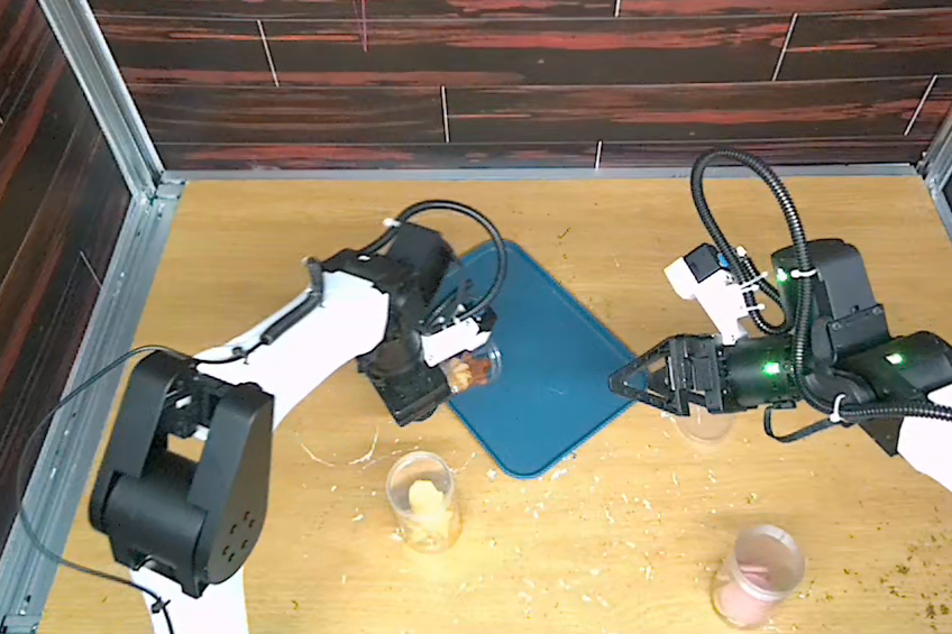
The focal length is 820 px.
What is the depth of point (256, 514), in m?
0.529
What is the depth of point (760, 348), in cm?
68.5
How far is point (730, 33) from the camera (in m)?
1.049
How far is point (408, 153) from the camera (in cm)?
122.6
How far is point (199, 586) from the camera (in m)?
0.514
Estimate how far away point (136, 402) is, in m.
0.511
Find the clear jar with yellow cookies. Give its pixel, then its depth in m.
(422, 488), 0.862 m
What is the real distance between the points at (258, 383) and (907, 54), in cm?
95.8
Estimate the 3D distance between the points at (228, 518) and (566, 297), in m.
0.642
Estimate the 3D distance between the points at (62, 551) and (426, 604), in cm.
39.8
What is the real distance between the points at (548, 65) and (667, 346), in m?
0.528
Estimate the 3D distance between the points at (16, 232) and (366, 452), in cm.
48.4
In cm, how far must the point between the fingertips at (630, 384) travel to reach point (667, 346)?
9.9
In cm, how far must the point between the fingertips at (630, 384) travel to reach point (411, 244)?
24.5
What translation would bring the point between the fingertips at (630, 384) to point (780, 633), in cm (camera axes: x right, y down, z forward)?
16.0, 26.0, 5.9
